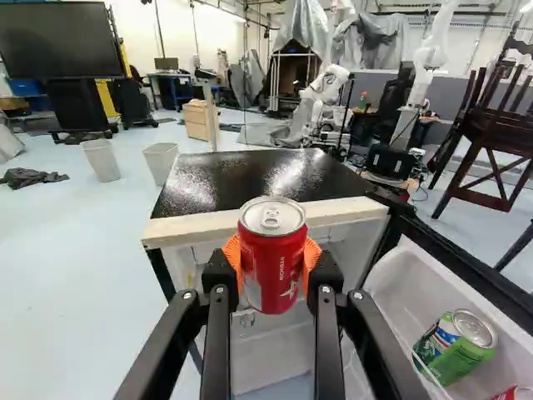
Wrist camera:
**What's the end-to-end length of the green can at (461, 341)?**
Probably 10.5 centimeters.

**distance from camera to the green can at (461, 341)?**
24.0 centimeters from the camera.

